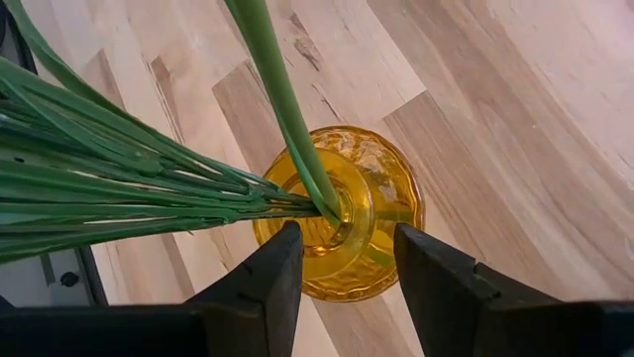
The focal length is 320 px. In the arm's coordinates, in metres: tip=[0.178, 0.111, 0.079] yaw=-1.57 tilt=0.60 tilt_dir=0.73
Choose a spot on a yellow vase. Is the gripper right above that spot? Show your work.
Yellow vase: at (349, 273)
Spot straight below the gripper: (367, 230)
Gap right in the image ≈ -0.008 m
Gap up in the image ≈ -0.017 m
Image right, in the arm's axes = (cos(yaw), sin(yaw)) = (cos(-1.57), sin(-1.57)) = (0.001, -1.000)
Image up, in the arm's axes = (-sin(yaw), cos(yaw)) = (1.000, 0.001)
Move = gap right * image right + gap up * image up = -0.008 * (0.001, -1.000) + (-0.017) * (1.000, 0.001) = (-0.017, 0.008) m
New position = tip + move = (0.178, 0.111) + (-0.017, 0.008) = (0.161, 0.119) m
Distance to move = sqrt((-0.017)^2 + 0.008^2) = 0.019 m
Lined up (within 0.02 m)? 0.019 < 0.02, so yes
